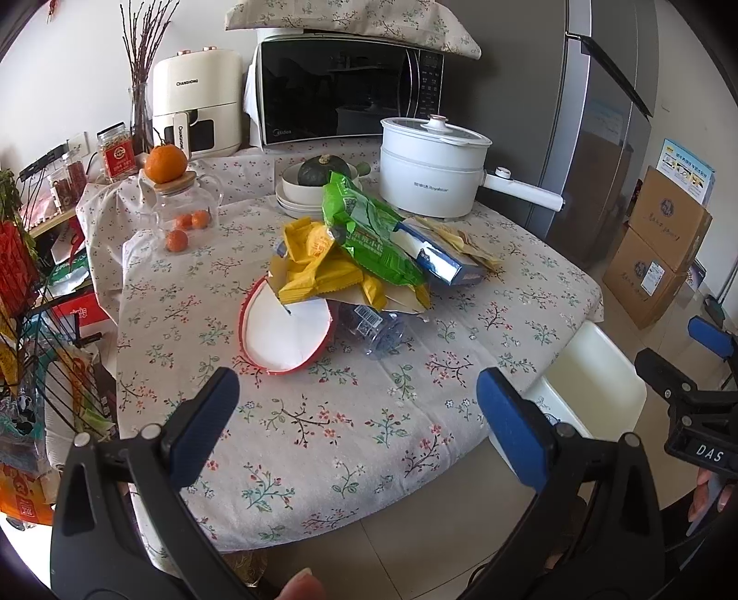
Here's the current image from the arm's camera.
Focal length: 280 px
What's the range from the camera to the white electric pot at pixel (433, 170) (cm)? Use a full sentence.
The camera sees the white electric pot at pixel (433, 170) at a depth of 47.0 cm.
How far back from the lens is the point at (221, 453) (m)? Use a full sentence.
In this image, the depth of the point at (221, 453) is roughly 0.209 m.
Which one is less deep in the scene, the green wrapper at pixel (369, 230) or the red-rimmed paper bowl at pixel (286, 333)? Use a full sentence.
Comparing the green wrapper at pixel (369, 230) and the red-rimmed paper bowl at pixel (286, 333), the smaller distance from the camera belongs to the green wrapper.
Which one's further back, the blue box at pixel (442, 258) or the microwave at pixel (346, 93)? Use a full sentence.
Of the blue box at pixel (442, 258) and the microwave at pixel (346, 93), the camera is farther from the microwave.
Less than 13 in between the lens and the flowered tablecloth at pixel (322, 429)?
yes
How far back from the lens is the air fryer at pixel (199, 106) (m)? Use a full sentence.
Along the camera's viewing axis, the air fryer at pixel (199, 106) is 0.465 m out.
